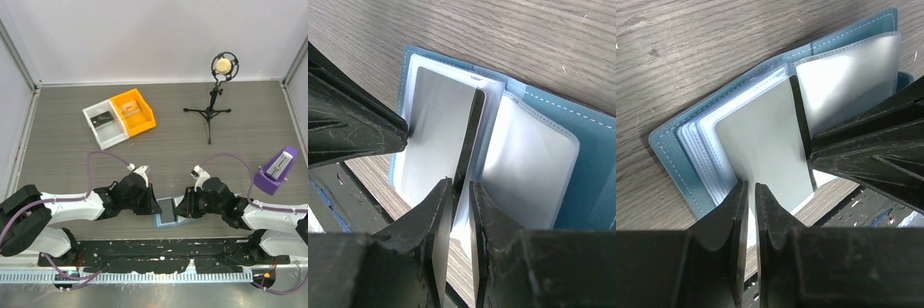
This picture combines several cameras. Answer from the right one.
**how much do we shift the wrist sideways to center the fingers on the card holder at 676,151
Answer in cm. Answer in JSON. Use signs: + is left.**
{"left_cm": 3.3}

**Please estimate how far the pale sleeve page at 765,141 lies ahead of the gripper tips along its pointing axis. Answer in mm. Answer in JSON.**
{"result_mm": 21}

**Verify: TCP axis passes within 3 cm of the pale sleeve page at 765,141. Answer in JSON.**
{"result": true}

